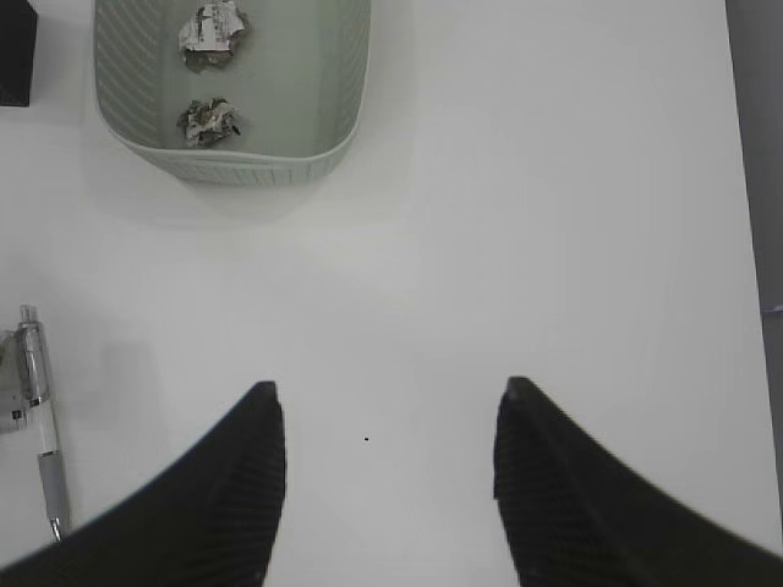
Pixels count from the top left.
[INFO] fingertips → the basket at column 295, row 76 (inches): 15
